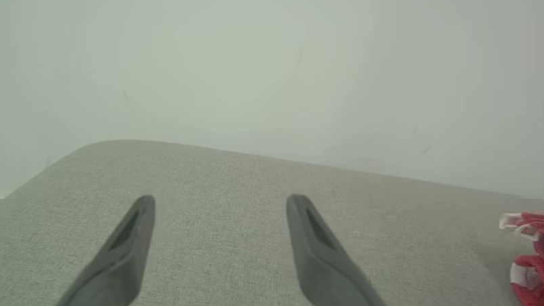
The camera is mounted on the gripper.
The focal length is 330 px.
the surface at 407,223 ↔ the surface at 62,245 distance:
35 cm.
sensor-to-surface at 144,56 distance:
62 cm.
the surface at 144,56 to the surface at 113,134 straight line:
18 cm.
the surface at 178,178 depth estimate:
40 cm.
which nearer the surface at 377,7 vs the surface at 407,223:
The surface at 407,223.
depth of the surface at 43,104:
65 cm.
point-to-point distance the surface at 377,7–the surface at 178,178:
44 cm.
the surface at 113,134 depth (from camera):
67 cm.
